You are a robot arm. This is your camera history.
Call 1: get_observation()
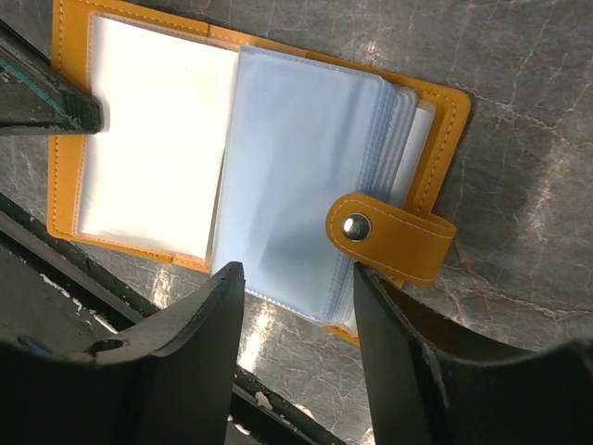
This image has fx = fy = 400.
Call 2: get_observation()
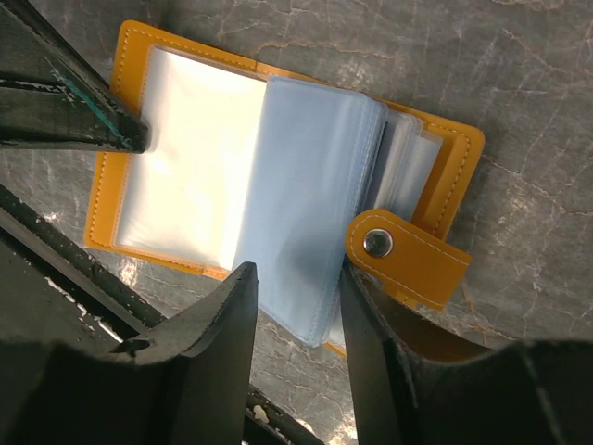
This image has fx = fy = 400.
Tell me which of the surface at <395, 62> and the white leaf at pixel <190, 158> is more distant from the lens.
The white leaf at pixel <190, 158>.
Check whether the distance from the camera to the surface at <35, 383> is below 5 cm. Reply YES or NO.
YES.
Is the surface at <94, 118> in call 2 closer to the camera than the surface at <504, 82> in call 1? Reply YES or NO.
NO.
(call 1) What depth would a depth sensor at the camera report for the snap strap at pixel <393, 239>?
12.9 cm.
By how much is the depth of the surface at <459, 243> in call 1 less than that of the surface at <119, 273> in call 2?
9.3 cm.
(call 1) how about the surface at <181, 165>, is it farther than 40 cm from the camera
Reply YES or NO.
NO.
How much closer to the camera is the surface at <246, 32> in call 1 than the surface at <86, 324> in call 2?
10.2 cm.
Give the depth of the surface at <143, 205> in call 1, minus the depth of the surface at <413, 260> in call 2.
3.8 cm.
